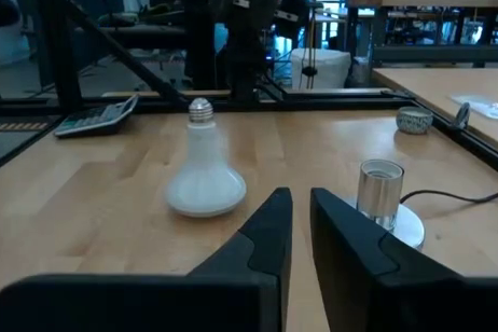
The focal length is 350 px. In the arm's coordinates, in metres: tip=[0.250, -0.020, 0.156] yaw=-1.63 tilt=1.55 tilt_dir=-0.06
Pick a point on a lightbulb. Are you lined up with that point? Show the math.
Lightbulb: at (205, 190)
Going straight down, the gripper lands: below the picture
Offset right in the picture ≈ -0.075 m
Offset up in the picture ≈ 0.232 m
Picture right, in the arm's axes = (cos(yaw), sin(yaw)) = (cos(-1.63), sin(-1.63)) = (-0.059, -0.998)
Picture up, in the arm's axes = (-sin(yaw), cos(yaw)) = (0.998, -0.059)
Move = offset right × picture right + offset up × picture up = -0.075 × (-0.059, -0.998) + 0.232 × (0.998, -0.059) = (0.236, 0.061) m
New position = tip + move = (0.250, -0.020) + (0.236, 0.061) = (0.486, 0.041) m
Length of the move = √(0.236² + 0.061²) = 0.244 m
Lined up (within 0.02 m)? 0.244 ≥ 0.02, so no
